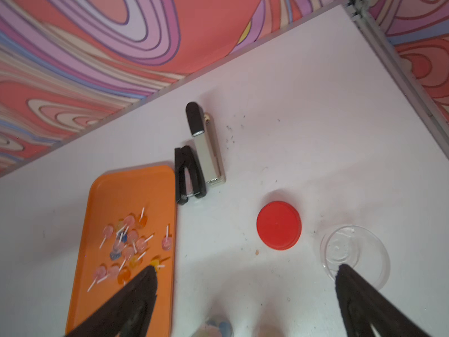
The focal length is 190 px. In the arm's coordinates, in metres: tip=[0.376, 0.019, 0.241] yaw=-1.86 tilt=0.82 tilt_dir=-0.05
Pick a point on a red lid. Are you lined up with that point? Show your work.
Red lid: at (278, 219)
Where the gripper would land if lowered vertically: (281, 249)
Offset right in the image: about -0.003 m
Offset up in the image: about 0.042 m
Image right, in the arm's axes = (cos(yaw), sin(yaw)) = (cos(-1.86), sin(-1.86)) = (-0.285, -0.958)
Image up, in the arm's axes = (-sin(yaw), cos(yaw)) = (0.958, -0.285)
Move = offset right * image right + offset up * image up = -0.003 * (-0.285, -0.958) + 0.042 * (0.958, -0.285) = (0.041, -0.009) m
Goal = tip + move = (0.376, 0.019) + (0.041, -0.009) = (0.417, 0.010) m
Distance to move = sqrt(0.041^2 + (-0.009)^2) = 0.042 m
Lined up (within 0.02 m)? 0.042 >= 0.02, so no
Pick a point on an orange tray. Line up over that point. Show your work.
Orange tray: at (127, 191)
Where the gripper would land if lowered vertically: (281, 249)
Offset right in the image: about -0.335 m
Offset up in the image: about 0.104 m
Image right, in the arm's axes = (cos(yaw), sin(yaw)) = (cos(-1.86), sin(-1.86)) = (-0.285, -0.958)
Image up, in the arm's axes = (-sin(yaw), cos(yaw)) = (0.958, -0.285)
Move = offset right * image right + offset up * image up = -0.335 * (-0.285, -0.958) + 0.104 * (0.958, -0.285) = (0.195, 0.291) m
Goal = tip + move = (0.376, 0.019) + (0.195, 0.291) = (0.571, 0.310) m
Distance to move = sqrt(0.195^2 + 0.291^2) = 0.350 m
Lined up before the move (within 0.02 m)? 0.350 >= 0.02, so no
